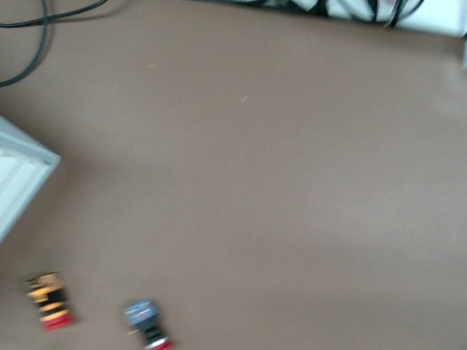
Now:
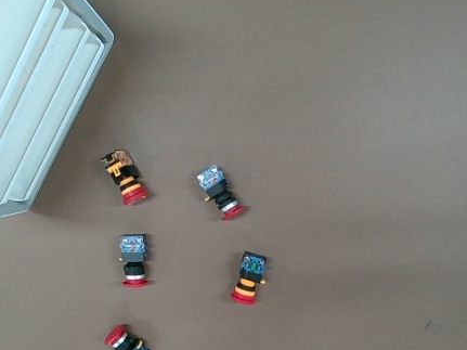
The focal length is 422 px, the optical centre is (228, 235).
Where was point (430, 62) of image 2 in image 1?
[371, 220]
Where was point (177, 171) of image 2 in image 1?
[107, 298]
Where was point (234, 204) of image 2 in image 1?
[162, 341]
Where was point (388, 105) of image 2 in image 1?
[328, 256]
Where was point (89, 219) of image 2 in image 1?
[7, 337]
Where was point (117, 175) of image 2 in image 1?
[41, 300]
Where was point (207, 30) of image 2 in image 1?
[156, 164]
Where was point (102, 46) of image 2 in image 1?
[46, 166]
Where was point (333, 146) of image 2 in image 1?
[270, 291]
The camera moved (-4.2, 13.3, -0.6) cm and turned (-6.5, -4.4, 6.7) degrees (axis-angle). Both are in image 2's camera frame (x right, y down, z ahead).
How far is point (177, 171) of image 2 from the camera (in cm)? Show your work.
Match in image 1: (107, 298)
Lens distortion: small
Without the rotation = (107, 298) rotated by (6.5, 4.4, -6.7) degrees = (148, 260)
Disparity in y = 260 − 171 = 89 px
Pixels from centre = 260 − 235 = 25 px
Depth = (focal length × move down − pixels from centre × move ahead) ÷ disparity = (422 × 13.3 − 25 × (-0.6)) ÷ 89 = (5612.6 − (-15)) ÷ 89 = 5627.6 ÷ 89 = 63.2 cm
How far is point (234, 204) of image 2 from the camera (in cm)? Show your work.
Match in image 1: (162, 341)
Lens distortion: small
Without the rotation = (162, 341) rotated by (6.5, 4.4, -6.7) degrees = (206, 296)
Disparity in y = 296 − 204 = 92 px
Pixels from centre = 296 − 235 = 61 px
Depth = (focal length × move down − pixels from centre × move ahead) ÷ disparity = (422 × 13.3 − 61 × (-0.6)) ÷ 92 = (5612.6 − (-36.6)) ÷ 92 = 5649.2 ÷ 92 = 61.4 cm
